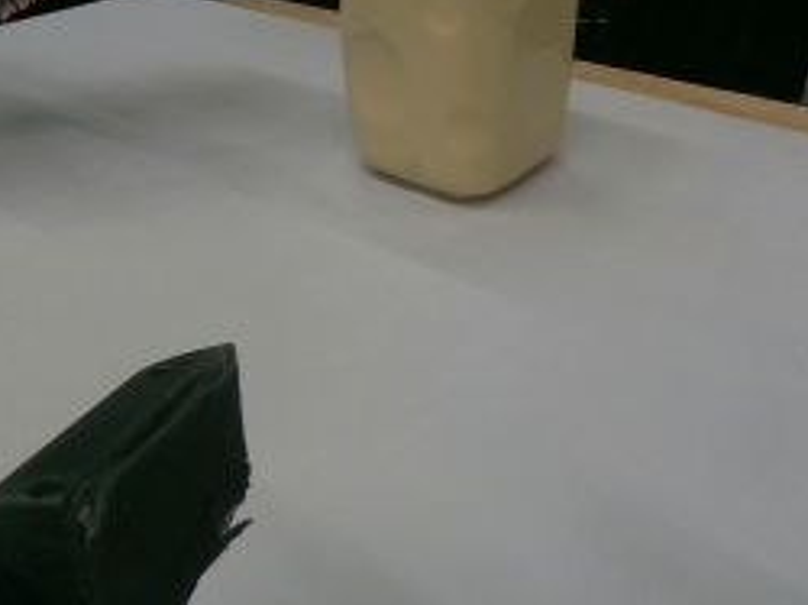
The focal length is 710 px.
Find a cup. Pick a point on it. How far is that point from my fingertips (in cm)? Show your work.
Where the fingertips would meet: at (522, 386), depth ≈ 11.2 cm
Cup: at (460, 63), depth ≈ 27.0 cm
Forward = object depth - fingertip depth = 27.0 - 11.2 = 15.8 cm
Right of the fingertips ≈ -1.1 cm
Down from the fingertips ≈ -11.5 cm
Straight-line distance = sqrt(forward^2 + right^2 + down^2) = sqrt(15.8^2 + (-1.1)^2 + (-11.5)^2) = 19.6 cm
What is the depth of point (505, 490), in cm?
19.0
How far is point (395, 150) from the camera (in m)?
0.311
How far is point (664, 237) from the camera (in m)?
0.291
